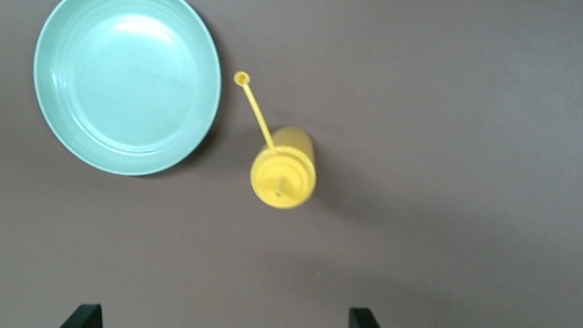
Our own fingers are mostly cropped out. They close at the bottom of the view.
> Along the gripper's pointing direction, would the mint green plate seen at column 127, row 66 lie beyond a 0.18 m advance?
yes
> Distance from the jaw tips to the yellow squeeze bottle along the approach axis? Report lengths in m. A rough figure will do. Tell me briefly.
Around 0.14 m to go.
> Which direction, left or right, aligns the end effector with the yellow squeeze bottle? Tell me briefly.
It's right for the yellow squeeze bottle.
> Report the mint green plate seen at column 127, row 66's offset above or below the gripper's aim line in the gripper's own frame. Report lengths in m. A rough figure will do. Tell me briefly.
Go 0.13 m up.
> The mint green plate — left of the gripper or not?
yes
